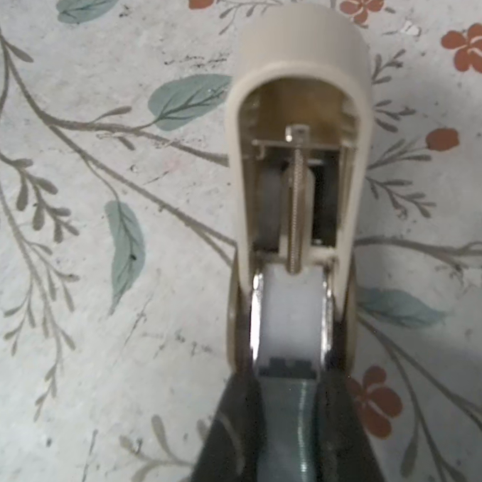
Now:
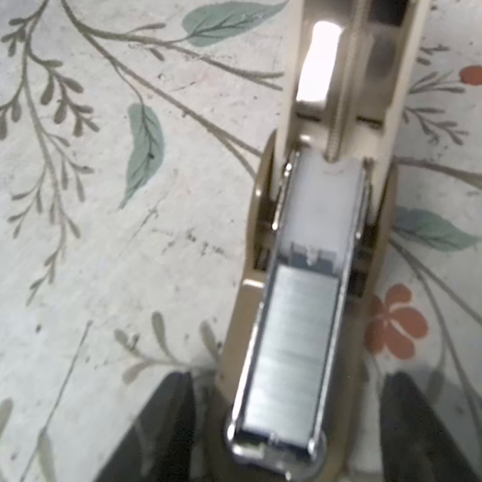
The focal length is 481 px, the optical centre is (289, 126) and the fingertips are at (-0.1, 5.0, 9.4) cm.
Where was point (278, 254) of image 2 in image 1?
[258, 365]
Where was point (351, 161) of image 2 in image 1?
[312, 271]
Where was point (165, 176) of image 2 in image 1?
[149, 277]
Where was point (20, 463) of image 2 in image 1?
out of view
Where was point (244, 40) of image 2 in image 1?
[212, 119]
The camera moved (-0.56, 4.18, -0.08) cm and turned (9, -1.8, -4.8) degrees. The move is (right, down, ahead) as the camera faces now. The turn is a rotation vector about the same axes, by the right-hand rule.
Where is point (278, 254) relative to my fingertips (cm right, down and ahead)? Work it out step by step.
Same point in image 1: (258, 365)
Lens distortion: small
Corrected for the turn = (258, 365) rotated by (-9, 1.8, 4.8) degrees = (246, 464)
Disparity in y = 464 - 254 = 210 px
Pixels from centre = 464 - 126 = 338 px
Depth = (focal length * move down - pixels from centre * move ahead) / disparity = (481 * 4.18 - 338 * (-0.08)) / 210 = (2010.58 - (-27.04)) / 210 = 2037.62 / 210 = 9.7 cm
Right of the camera: about -0.2 cm
Down from the camera: about 2.4 cm
Offset = (right, down, depth) - fingertips = (-0.2, 2.4, 9.7) - (-0.1, 5.0, 9.4) = (-0.1, -2.6, 0.3) cm
Is that point where the fingertips would close? no
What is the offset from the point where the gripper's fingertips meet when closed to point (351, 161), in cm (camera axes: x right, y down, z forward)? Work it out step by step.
Same point in image 1: (312, 271)
Lens distortion: small
Corrected for the turn = (312, 271) rotated by (-9, 1.8, 4.8) degrees = (313, 361)
Disparity in y = 361 - 161 = 200 px
Pixels from centre = 361 - 126 = 235 px
Depth = (focal length * move down - pixels from centre * move ahead) / disparity = (481 * 4.18 - 235 * (-0.08)) / 200 = (2010.58 - (-18.8)) / 200 = 2029.38 / 200 = 10.1 cm
Right of the camera = (x - centre x) * depth / focal length = (351 - 289) * 10.1 / 481 = 1.3 cm
Down from the camera = (y - centre y) * depth / focal length = (161 - 126) * 10.1 / 481 = 0.7 cm
Offset = (right, down, depth) - fingertips = (1.3, 0.7, 10.1) - (-0.1, 5.0, 9.4) = (1.4, -4.3, 0.7) cm
Is that point where the fingertips would close? no
